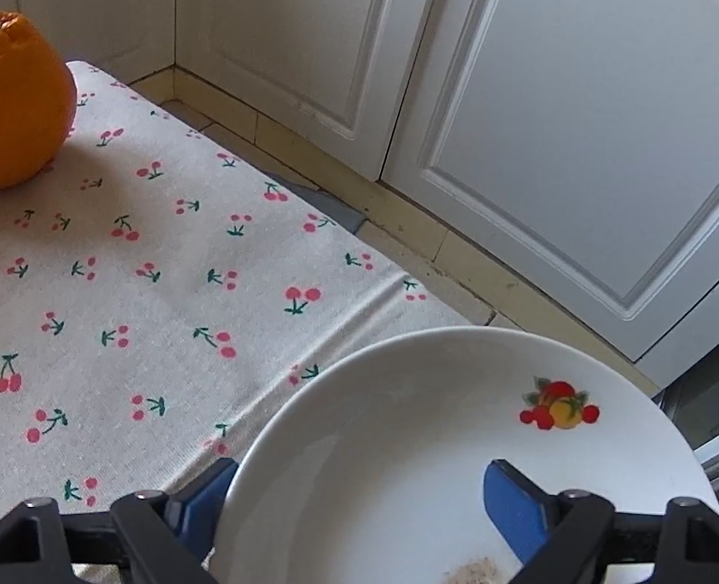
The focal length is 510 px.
How much distance separates the camera from point (342, 366)? Maybe 0.146 m.
Tell me the distance between point (214, 118) and point (43, 117). Looks like 1.030 m.
Range to point (692, 148)? Roughly 0.555 m.
How much distance separates the camera from point (214, 118)? About 1.157 m from the camera.
what is distance between point (335, 187) and point (692, 148) Around 0.694 m, point to point.
In this picture, how far from the camera is point (711, 86)? About 0.489 m from the camera.
